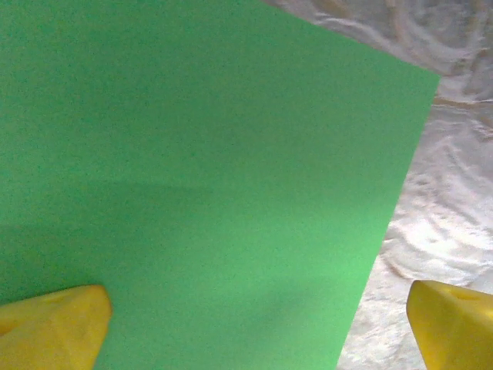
fingertip move to the sheet at column 200, row 177 (m)	0.017 to the left / 0.034 up / 0.015 forward
